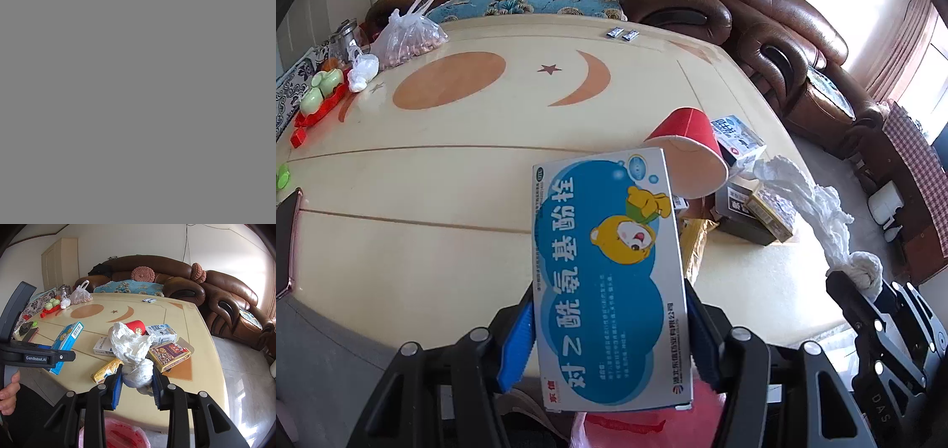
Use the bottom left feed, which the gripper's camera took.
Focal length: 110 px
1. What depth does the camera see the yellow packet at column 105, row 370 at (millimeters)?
216
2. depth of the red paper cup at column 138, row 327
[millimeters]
278
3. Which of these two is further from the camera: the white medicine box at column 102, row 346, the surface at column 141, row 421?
white medicine box at column 102, row 346
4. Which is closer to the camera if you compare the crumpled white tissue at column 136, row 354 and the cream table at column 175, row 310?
crumpled white tissue
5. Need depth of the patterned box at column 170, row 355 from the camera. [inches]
8.7
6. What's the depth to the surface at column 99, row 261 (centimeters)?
179.0
